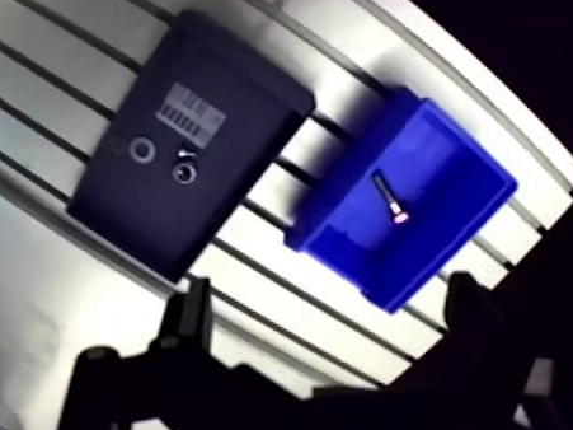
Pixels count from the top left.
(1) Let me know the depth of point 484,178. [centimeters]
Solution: Somewhere near 37.4 centimeters.
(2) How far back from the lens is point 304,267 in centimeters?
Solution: Looks like 46.4 centimeters.
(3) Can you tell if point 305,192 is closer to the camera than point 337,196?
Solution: No.
